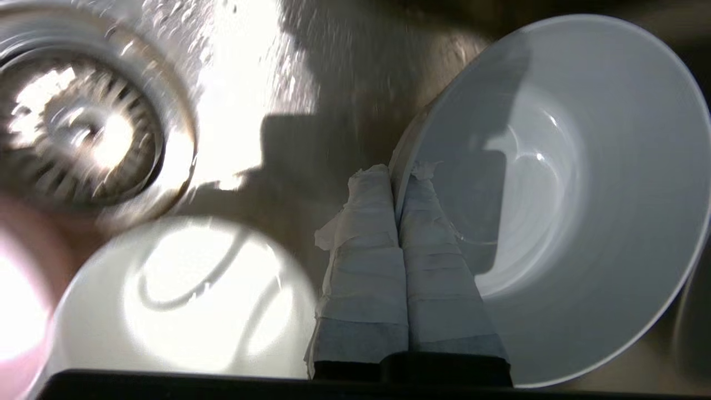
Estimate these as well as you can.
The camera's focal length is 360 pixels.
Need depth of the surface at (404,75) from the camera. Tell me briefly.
The surface at (404,75) sits 0.226 meters from the camera.
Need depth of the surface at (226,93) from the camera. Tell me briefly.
The surface at (226,93) sits 0.208 meters from the camera.
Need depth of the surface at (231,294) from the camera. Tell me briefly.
The surface at (231,294) sits 0.231 meters from the camera.
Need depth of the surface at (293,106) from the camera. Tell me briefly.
The surface at (293,106) sits 0.217 meters from the camera.
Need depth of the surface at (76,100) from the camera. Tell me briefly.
The surface at (76,100) sits 0.190 meters from the camera.
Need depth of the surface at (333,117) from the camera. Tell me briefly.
The surface at (333,117) sits 0.223 meters from the camera.
